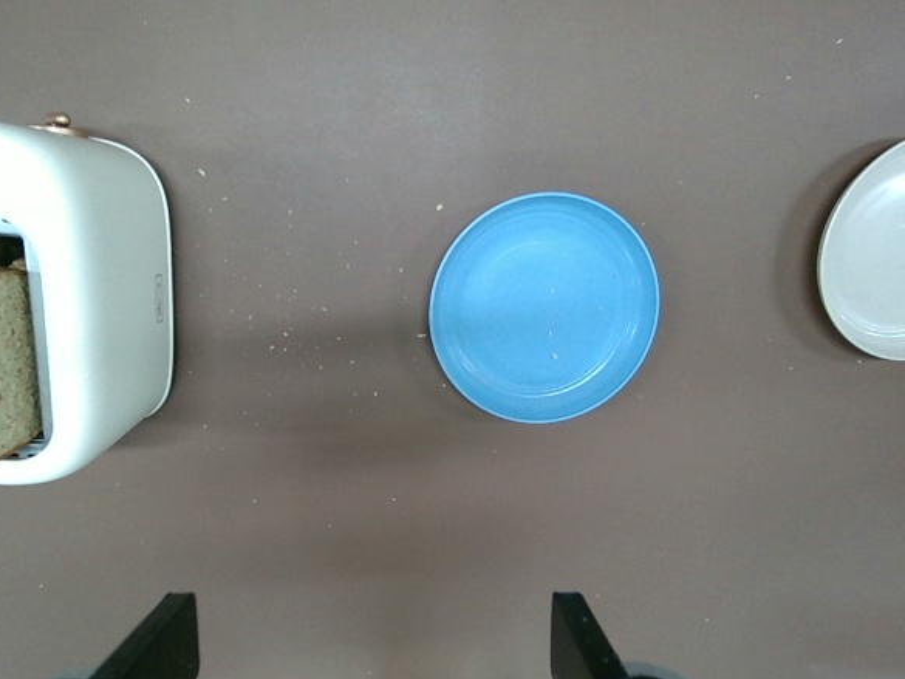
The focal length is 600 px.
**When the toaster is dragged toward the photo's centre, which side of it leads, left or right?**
Right.

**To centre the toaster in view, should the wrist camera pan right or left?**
Left.

